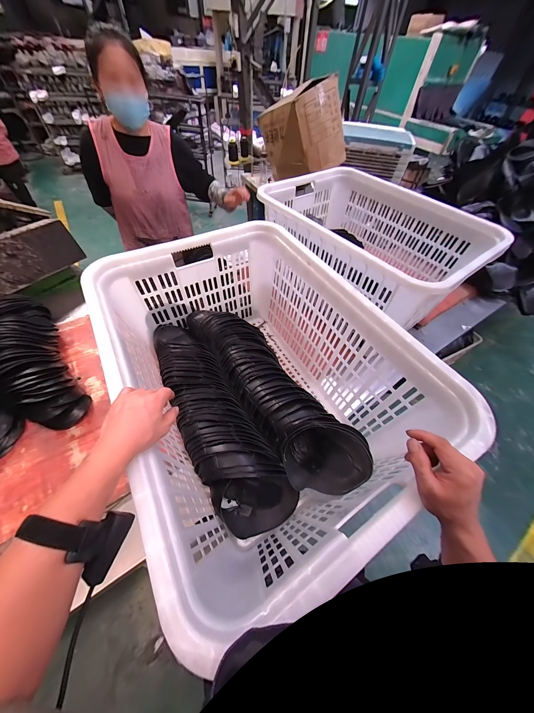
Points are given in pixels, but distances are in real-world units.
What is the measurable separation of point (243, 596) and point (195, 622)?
9.3cm

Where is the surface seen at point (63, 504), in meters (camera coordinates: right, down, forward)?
(-0.224, 0.162, 0.251)

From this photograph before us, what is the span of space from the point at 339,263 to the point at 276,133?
1.638m

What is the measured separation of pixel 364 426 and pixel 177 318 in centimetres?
73.6

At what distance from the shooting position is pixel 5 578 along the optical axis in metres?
0.201

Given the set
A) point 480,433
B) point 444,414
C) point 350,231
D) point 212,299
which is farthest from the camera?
point 350,231

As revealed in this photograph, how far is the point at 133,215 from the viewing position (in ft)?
3.617

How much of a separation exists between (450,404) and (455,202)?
67.71 inches

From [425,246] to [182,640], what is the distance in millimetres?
1406

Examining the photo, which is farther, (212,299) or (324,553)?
(212,299)

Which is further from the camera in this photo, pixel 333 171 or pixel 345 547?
pixel 333 171

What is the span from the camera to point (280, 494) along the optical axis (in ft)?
2.061

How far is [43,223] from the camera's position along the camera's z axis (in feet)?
3.338

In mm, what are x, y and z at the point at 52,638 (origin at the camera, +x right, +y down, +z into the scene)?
(-196, 257, 209)

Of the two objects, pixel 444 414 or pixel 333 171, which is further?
pixel 333 171

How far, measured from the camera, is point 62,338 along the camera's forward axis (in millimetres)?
962

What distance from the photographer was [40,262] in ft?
3.446

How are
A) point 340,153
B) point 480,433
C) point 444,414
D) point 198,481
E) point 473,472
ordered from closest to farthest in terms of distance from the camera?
point 473,472 → point 480,433 → point 444,414 → point 198,481 → point 340,153

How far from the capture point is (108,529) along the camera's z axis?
0.283 metres

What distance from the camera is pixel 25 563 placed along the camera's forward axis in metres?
0.211

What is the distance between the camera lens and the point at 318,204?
1203 mm

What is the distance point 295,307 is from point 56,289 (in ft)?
4.381

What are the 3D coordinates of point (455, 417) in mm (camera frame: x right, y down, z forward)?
(380, 122, 459)
